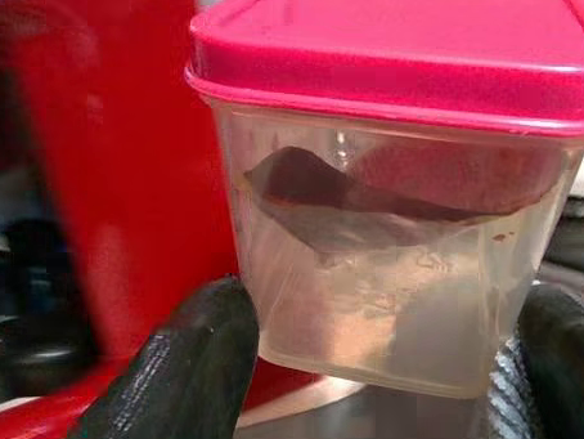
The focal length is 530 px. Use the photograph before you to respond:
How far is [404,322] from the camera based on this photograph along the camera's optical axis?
0.093 metres

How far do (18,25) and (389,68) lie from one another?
170 millimetres

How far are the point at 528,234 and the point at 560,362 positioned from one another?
0.020 m

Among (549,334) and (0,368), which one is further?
(0,368)

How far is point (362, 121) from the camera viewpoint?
69 mm

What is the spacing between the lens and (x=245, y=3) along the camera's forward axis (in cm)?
8.9

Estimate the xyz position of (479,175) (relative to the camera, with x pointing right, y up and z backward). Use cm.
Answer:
(2.6, 0.6, -7.2)

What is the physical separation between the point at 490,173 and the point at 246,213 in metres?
0.039

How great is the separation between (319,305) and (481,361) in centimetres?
3.1

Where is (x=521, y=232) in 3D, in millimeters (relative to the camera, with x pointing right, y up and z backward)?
(34, -2, -76)

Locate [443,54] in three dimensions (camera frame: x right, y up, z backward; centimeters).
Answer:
(1.9, 2.0, -6.4)

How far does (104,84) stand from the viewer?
0.671ft

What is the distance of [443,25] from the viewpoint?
0.077 metres

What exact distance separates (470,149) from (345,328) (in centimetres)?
4.5

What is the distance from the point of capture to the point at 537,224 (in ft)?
0.244

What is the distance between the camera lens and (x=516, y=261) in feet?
0.256

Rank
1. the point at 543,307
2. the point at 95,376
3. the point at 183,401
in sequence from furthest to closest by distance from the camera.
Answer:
the point at 95,376 > the point at 543,307 > the point at 183,401

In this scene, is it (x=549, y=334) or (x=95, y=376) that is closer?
(x=549, y=334)

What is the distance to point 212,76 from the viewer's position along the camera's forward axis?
7.3 cm

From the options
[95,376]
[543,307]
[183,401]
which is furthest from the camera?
[95,376]

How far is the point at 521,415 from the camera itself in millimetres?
77

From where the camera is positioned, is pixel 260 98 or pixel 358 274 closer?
pixel 260 98

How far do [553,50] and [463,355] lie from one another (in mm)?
53
